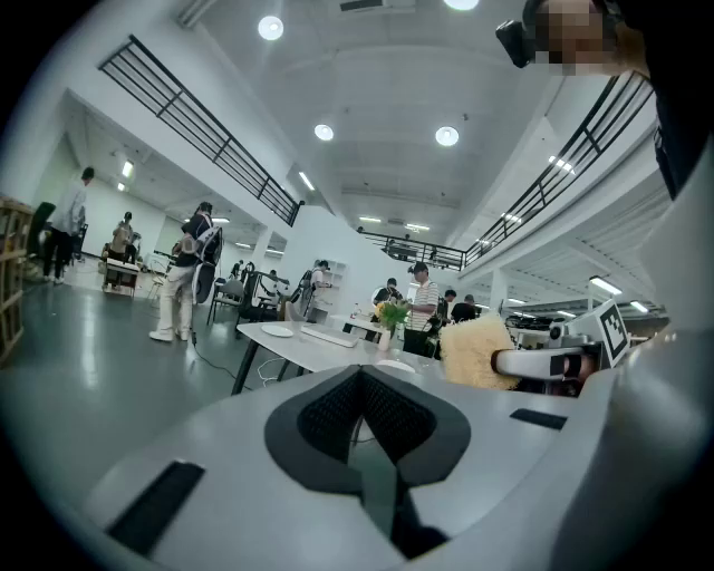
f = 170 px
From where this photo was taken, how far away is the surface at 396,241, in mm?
From the viewpoint of this photo, the surface at 396,241 is 5875 mm away.

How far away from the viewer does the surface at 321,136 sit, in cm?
Seen from the camera, the surface at 321,136 lies at a depth of 345.7 cm.

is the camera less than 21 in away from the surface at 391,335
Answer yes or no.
no

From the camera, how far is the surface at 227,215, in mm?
Along the camera's viewing axis, the surface at 227,215 is 3459 mm out.

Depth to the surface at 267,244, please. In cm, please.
From where the picture was taken, the surface at 267,244 is about 404.6 cm away.

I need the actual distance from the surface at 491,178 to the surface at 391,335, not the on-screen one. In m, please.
Going straight from the surface at 491,178 to the surface at 391,335 covers 4.866 m.

